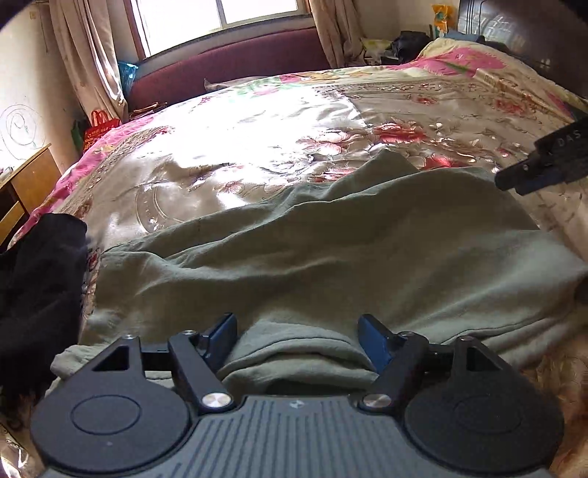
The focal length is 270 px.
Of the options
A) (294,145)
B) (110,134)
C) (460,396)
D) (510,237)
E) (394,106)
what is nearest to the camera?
(460,396)

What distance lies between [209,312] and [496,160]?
1.297 feet

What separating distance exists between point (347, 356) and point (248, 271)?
87mm

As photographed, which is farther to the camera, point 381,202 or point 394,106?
point 394,106

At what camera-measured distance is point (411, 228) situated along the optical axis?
0.624 ft

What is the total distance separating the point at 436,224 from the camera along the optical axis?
19.0 centimetres

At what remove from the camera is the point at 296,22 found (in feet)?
5.296

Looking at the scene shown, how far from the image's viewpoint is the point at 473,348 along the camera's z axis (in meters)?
0.080

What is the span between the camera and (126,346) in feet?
0.254

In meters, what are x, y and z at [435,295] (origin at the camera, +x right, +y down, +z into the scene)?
(0.088, 0.025, 0.157)

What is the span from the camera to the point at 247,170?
327mm

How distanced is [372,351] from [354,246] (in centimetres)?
8.7

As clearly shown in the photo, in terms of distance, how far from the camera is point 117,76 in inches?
58.00

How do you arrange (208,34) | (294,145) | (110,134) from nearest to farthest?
1. (294,145)
2. (110,134)
3. (208,34)

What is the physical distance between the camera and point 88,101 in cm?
146.1

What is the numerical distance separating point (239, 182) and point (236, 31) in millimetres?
2183

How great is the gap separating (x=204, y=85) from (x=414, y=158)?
2.006 m

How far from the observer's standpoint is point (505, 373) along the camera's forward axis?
57 mm

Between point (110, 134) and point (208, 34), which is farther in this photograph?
point (208, 34)

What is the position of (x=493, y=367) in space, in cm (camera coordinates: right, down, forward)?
(6.3, 3.6, 6.5)

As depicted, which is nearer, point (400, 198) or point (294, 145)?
point (400, 198)

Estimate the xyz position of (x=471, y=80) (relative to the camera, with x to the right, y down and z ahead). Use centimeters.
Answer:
(58.0, -57.8, 63.0)

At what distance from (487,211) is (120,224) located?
16.14 inches
